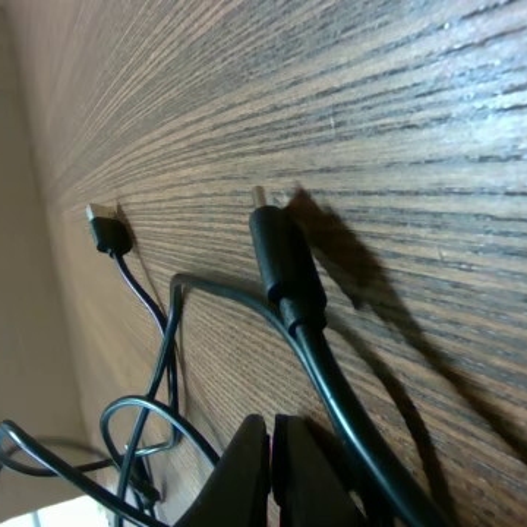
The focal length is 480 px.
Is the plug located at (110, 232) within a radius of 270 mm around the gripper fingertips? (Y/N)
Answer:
Y
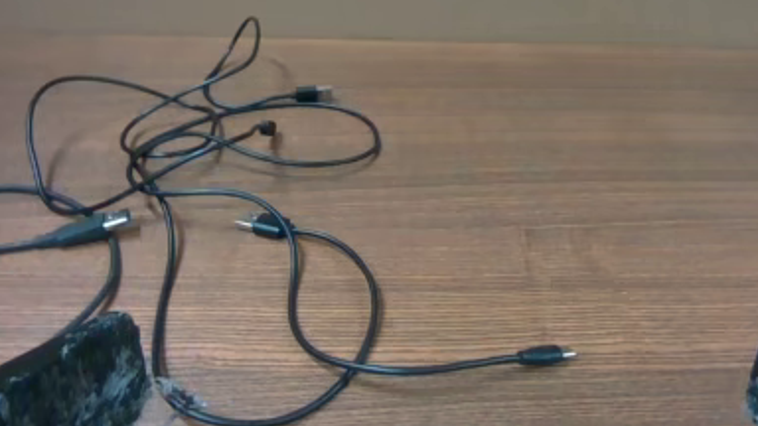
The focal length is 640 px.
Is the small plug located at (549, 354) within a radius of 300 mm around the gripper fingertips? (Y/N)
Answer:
Y
